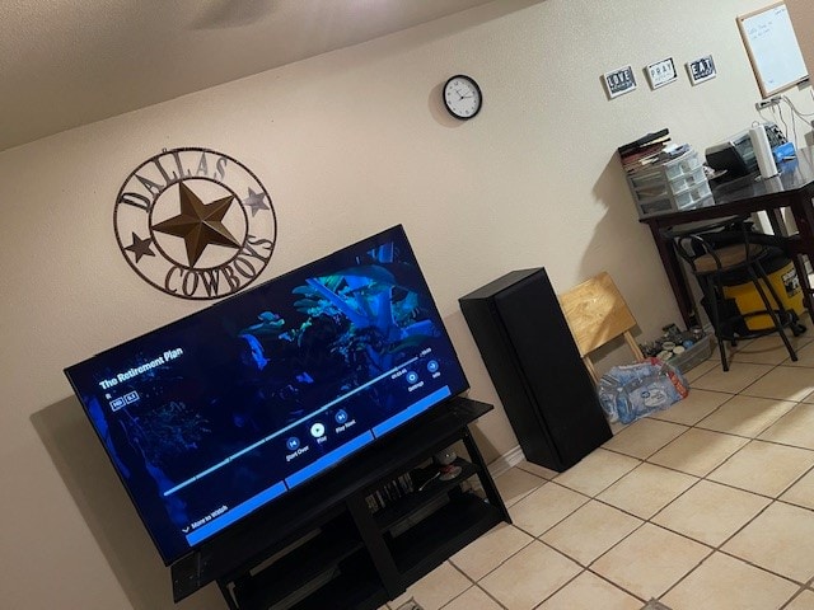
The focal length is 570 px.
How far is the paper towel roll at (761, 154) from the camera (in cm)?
325.4
